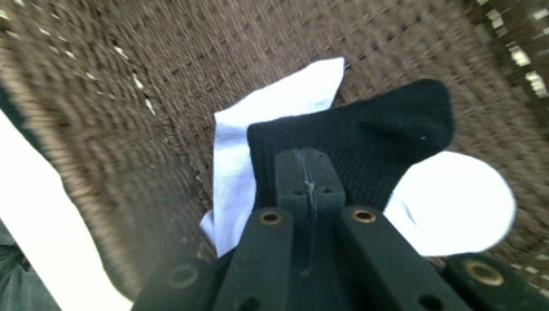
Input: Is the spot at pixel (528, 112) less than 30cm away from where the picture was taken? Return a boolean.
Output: true
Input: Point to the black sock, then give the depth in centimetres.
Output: (363, 139), 16.7cm
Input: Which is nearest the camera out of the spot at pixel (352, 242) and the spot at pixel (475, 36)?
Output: spot at pixel (352, 242)
